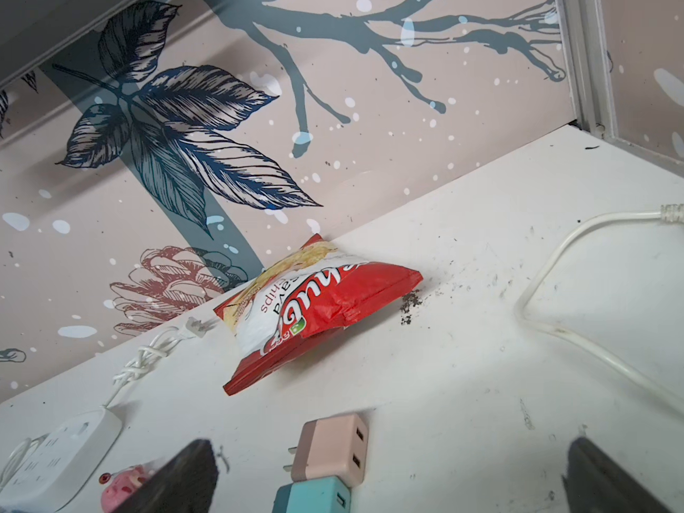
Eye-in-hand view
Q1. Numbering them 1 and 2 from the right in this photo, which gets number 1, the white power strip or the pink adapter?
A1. The pink adapter.

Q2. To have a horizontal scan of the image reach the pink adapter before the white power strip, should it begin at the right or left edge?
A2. Right.

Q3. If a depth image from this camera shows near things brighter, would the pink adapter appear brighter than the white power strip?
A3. Yes.

